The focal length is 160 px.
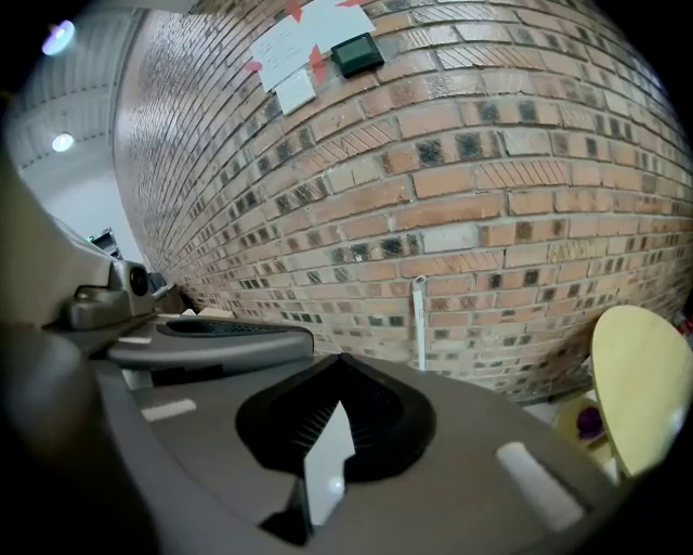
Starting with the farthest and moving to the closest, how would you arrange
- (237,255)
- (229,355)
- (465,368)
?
1. (237,255)
2. (465,368)
3. (229,355)

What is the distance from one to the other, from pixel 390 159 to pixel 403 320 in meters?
0.421

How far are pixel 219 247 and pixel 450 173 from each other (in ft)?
2.917

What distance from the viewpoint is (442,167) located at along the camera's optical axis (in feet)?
0.827

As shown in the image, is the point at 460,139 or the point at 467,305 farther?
the point at 467,305

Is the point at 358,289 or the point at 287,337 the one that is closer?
the point at 287,337

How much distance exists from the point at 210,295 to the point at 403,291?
1.299 meters

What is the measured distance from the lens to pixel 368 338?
0.569m

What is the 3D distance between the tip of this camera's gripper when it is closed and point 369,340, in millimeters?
513

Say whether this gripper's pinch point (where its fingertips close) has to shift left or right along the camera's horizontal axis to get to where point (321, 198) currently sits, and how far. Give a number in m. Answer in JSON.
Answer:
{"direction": "left", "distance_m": 0.054}

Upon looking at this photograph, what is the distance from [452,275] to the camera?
0.351 metres

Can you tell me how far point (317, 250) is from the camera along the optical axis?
1.501 feet

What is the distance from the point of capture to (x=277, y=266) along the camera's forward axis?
55.0 centimetres

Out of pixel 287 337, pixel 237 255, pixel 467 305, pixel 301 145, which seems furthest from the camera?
pixel 237 255

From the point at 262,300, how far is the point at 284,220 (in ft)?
1.446

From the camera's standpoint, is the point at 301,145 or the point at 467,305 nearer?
the point at 301,145

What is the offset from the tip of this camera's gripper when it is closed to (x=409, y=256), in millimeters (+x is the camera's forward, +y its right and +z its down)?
(262, 157, -96)

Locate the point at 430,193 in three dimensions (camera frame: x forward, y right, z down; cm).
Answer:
(28.5, 16.8, -16.2)

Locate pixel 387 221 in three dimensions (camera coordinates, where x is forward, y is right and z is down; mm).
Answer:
(348, 91, -118)

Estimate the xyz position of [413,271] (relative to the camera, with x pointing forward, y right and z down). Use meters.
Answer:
(0.385, 0.164, -0.008)

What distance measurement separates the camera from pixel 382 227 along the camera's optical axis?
0.358 m

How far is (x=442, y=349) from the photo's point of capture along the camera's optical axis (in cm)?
47.4

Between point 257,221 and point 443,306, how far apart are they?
61.6 cm

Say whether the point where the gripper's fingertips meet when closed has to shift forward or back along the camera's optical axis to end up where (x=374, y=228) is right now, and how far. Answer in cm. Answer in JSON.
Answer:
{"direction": "forward", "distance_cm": 26.0}

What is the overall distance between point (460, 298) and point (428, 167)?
320mm

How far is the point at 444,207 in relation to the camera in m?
0.288

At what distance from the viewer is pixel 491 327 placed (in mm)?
371
